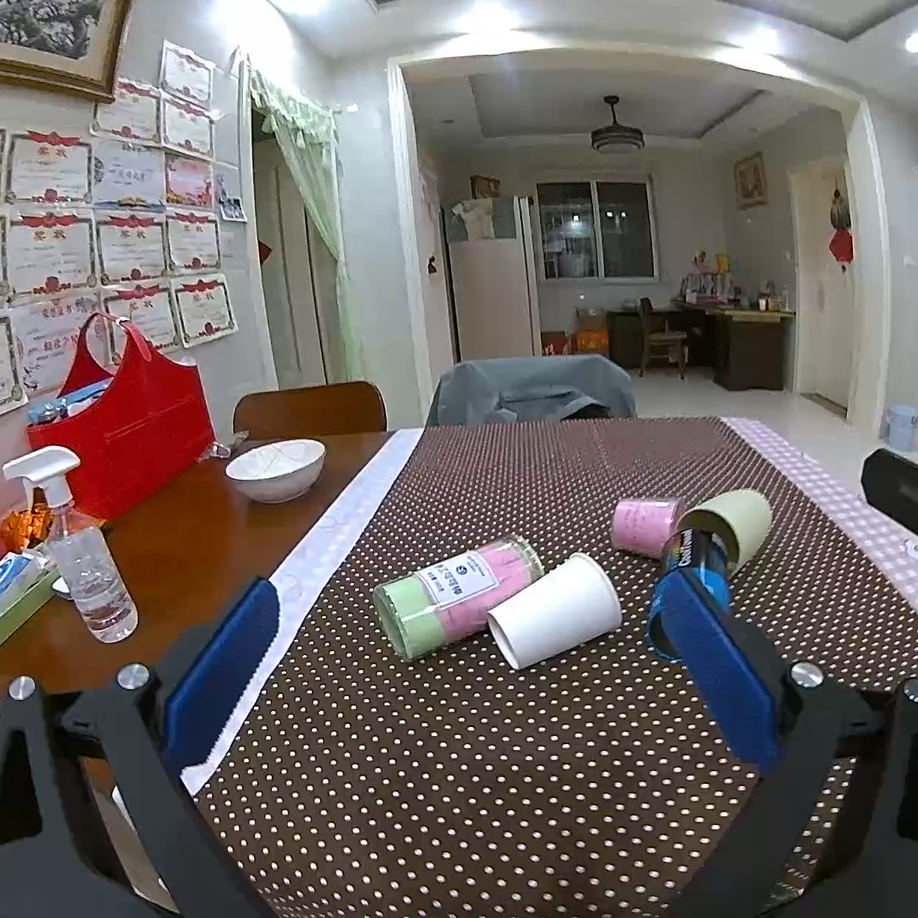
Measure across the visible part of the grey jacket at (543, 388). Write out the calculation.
Physical size ≈ 49.5 cm
Opposite edges: (433, 395), (632, 384)
Size in pixels = √((632 - 433)² + (395 - 384)²) = 199 px
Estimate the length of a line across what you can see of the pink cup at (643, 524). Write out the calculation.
Physical size ≈ 5.7 cm
Opposite edges: (636, 555), (650, 499)
Size in pixels = √((650 - 636)² + (555 - 499)²) = 58 px
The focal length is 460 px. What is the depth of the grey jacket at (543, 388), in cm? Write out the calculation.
Distance from the camera = focal length × physical size / size in pixels = 460 × 49.5 / 199 = 114.4 cm
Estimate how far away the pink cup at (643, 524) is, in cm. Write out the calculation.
Distance from the camera = focal length × physical size / size in pixels = 460 × 5.7 / 58 = 45.2 cm
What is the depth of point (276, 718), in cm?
28.4
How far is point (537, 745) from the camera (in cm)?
25.4
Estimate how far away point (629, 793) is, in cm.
20.7
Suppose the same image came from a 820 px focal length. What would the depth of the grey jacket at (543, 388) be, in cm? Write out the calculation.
Distance from the camera = focal length × physical size / size in pixels = 820 × 49.5 / 199 = 204.0 cm
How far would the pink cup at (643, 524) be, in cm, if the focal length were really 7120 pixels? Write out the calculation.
Distance from the camera = focal length × physical size / size in pixels = 7120 × 5.7 / 58 = 699.7 cm
